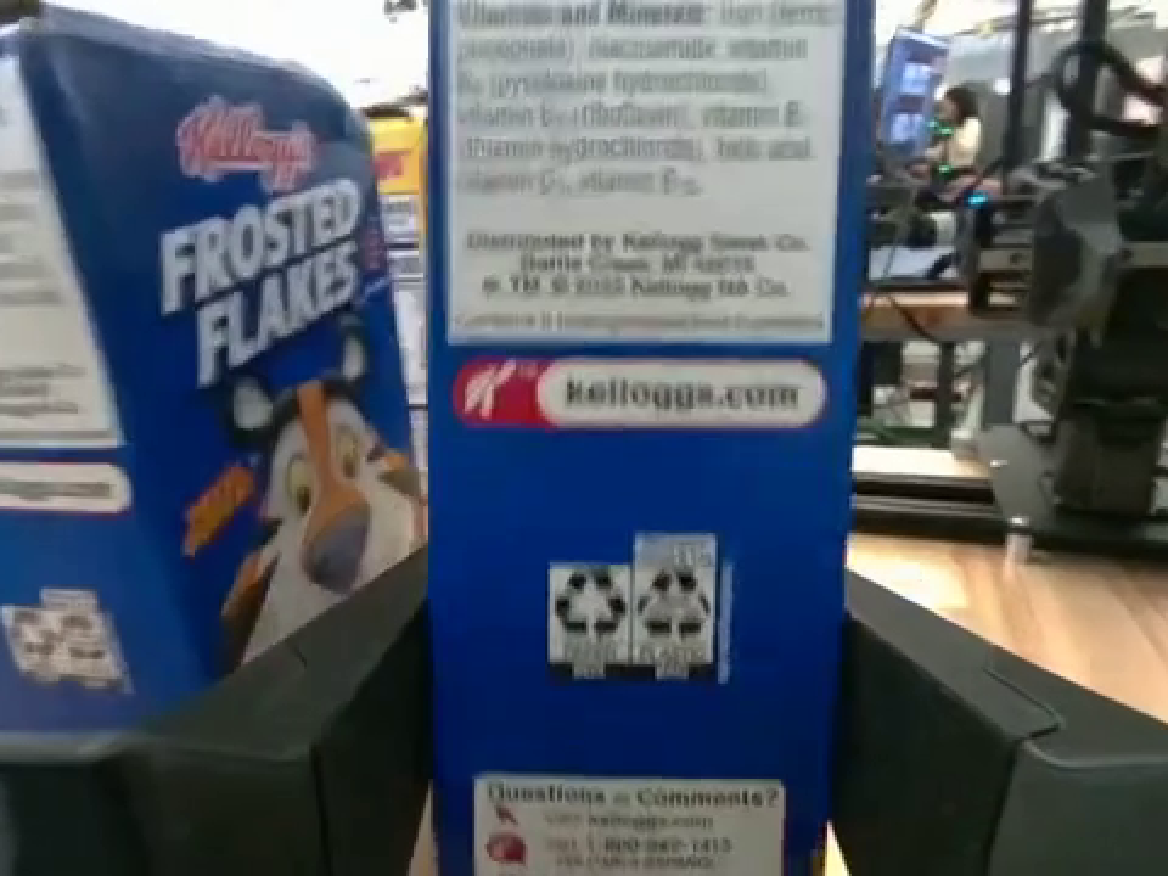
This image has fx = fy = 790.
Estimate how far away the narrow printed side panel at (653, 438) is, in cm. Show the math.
Real span ≈ 3.9 cm
Edge pixels: (431, 438), (850, 438)
Span in the image = 850 − 431 = 419 px
Distance from the camera = focal length × real span / span in the image = 790 × 3.9 / 419 = 7.4 cm
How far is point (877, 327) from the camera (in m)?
1.479
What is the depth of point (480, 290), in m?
0.072
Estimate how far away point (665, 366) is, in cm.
7.3
